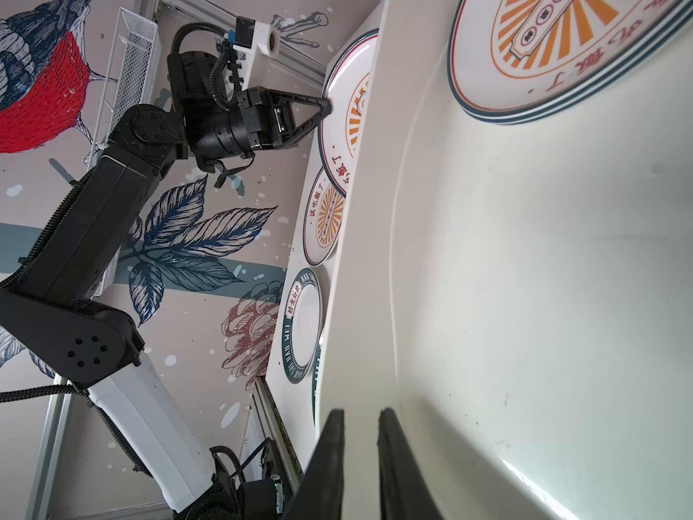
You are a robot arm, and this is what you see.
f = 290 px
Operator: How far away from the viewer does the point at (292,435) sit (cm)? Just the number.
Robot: 50.0
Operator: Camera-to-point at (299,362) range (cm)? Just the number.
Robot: 51.1
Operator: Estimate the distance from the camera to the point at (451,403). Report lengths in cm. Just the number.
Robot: 22.4
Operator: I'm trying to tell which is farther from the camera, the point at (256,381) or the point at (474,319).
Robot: point at (256,381)
